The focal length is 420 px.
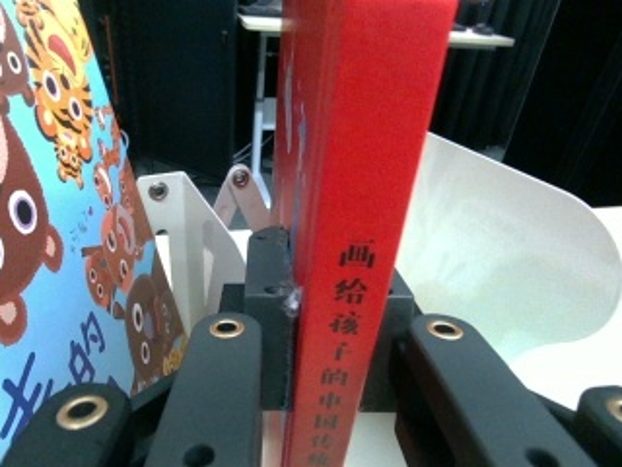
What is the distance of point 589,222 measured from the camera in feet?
0.593

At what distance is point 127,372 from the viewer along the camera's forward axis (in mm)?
150

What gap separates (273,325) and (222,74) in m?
1.668

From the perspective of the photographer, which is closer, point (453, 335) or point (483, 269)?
point (453, 335)

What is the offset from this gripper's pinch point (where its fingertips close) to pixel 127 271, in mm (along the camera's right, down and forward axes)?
(-73, 8, 50)

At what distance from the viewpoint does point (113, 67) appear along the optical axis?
1773 millimetres

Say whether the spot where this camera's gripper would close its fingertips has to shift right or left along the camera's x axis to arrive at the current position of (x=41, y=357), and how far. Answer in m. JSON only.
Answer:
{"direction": "left", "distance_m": 0.065}

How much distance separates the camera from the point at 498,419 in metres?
0.055

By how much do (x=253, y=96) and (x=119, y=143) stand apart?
1959mm

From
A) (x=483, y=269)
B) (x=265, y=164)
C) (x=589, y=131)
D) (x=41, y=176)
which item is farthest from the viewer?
(x=265, y=164)

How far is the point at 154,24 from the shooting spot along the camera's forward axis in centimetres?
163.3

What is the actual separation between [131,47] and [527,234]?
1.942 metres

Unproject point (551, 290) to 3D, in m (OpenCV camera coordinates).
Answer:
(0.107, 0.026, 0.199)

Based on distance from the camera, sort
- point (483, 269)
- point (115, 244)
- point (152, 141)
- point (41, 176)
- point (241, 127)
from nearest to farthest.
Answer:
point (41, 176), point (115, 244), point (483, 269), point (152, 141), point (241, 127)

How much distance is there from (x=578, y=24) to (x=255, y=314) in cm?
172.7

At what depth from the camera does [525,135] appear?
1.577 meters

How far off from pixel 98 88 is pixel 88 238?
0.213 feet

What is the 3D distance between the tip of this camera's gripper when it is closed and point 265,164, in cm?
225.6

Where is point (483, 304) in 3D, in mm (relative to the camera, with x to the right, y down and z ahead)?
(92, 38, 235)

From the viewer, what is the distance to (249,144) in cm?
220.8

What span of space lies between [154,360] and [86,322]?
0.221 feet

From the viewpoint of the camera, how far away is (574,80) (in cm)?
150.9

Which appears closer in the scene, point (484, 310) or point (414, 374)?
point (414, 374)

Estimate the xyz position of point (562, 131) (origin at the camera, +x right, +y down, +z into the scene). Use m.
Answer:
(0.900, -0.368, 1.599)

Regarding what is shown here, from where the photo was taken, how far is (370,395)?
0.276 ft

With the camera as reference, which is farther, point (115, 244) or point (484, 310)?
point (484, 310)

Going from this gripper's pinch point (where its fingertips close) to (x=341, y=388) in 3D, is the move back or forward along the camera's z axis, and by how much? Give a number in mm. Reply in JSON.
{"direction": "back", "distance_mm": 37}
